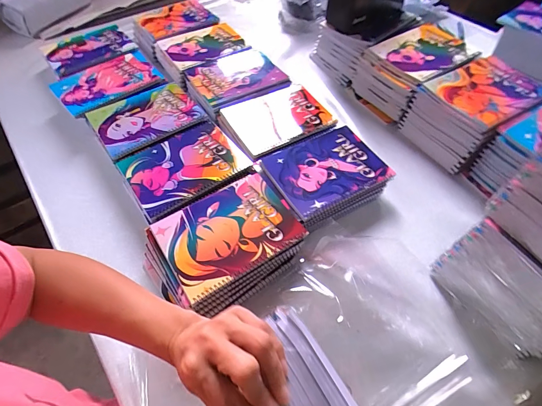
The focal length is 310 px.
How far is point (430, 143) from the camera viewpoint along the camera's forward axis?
0.611 m

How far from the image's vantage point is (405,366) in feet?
1.352

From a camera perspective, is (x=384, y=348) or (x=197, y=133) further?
(x=197, y=133)

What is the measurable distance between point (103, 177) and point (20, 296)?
378mm

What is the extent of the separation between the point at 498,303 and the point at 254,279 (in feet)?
1.072

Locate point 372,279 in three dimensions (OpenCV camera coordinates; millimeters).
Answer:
(159, 121, 483)

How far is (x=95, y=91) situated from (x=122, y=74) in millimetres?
76

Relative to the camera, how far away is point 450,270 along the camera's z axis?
0.453 meters

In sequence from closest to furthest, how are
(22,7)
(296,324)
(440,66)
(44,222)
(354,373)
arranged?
(296,324)
(354,373)
(44,222)
(440,66)
(22,7)

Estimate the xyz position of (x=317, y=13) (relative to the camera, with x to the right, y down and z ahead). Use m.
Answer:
(0.124, -0.512, 0.828)

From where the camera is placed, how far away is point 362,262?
0.493 meters

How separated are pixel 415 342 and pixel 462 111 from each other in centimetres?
39.8

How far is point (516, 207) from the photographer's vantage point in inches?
12.82

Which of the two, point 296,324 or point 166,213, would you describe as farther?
point 166,213

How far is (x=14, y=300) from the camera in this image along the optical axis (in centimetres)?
25.2

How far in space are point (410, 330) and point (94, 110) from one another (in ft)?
2.254

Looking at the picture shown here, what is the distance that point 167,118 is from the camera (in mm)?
617

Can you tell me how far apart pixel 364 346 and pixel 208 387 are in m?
0.291

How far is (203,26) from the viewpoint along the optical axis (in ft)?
2.709

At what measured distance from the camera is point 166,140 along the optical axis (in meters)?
0.577

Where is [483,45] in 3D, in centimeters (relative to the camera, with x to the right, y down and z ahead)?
(61.8, -45.8, 89.4)

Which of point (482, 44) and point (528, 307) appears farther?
point (482, 44)

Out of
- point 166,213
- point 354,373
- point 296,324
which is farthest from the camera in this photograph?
point 166,213
